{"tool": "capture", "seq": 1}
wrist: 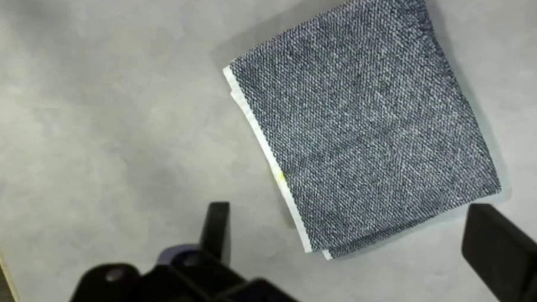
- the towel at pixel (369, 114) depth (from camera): 438 millimeters
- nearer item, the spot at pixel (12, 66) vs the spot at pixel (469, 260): The spot at pixel (469, 260)
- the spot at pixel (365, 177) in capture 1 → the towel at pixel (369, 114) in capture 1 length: 67 millimeters
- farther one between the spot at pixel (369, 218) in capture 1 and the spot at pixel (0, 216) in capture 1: The spot at pixel (0, 216) in capture 1
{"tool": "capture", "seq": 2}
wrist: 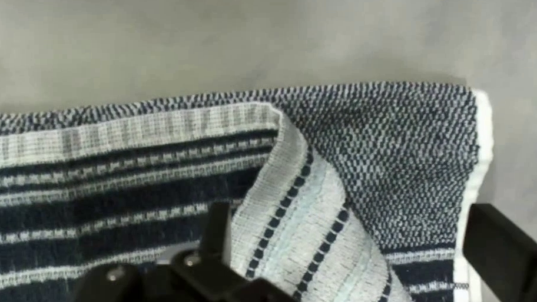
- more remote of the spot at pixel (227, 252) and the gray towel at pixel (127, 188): The gray towel at pixel (127, 188)
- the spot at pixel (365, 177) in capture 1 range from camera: 455 millimeters
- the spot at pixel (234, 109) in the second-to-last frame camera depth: 485 millimeters
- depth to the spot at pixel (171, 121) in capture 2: 208 millimeters
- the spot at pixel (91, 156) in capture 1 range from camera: 512 millimeters
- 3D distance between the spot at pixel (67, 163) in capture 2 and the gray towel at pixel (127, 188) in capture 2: 29 millimeters
